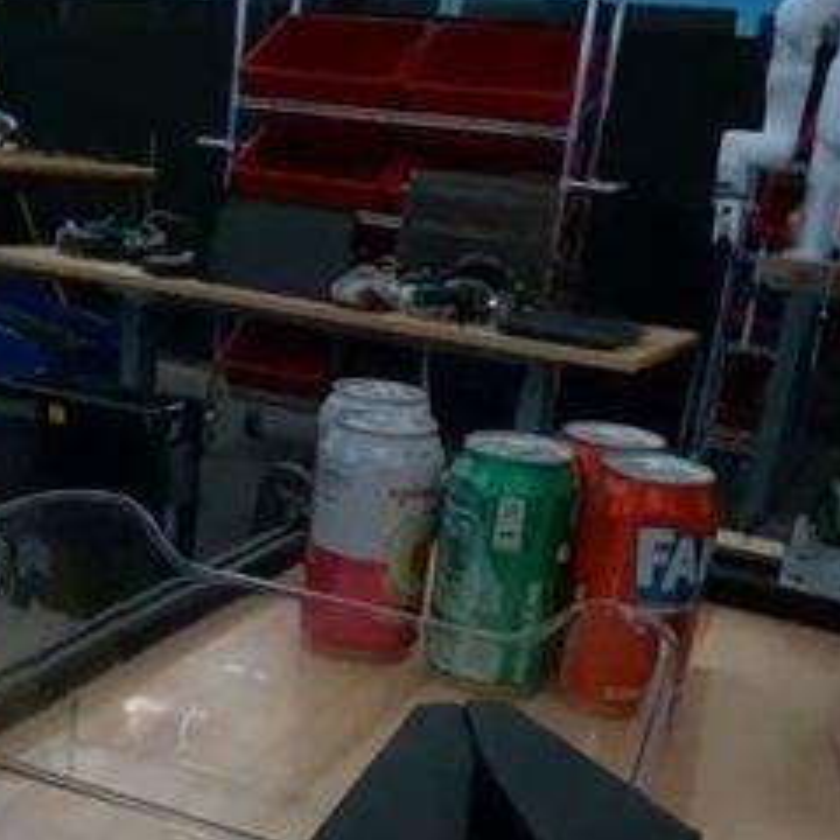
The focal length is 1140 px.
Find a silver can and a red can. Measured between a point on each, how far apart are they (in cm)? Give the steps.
Silver can: at (379, 481), depth: about 55.3 cm
Red can: at (649, 505), depth: about 52.0 cm
Gap across the image: about 12.4 cm
Depth gap = 55.3 - 52.0 = 3.3 cm
Straight-line distance = sqrt(gap across the image^2 + depth gap^2) = sqrt(12.4^2 + 3.3^2) = 12.8 cm
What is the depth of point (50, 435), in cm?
267.6
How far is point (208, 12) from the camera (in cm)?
384.7
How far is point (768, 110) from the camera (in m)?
2.419
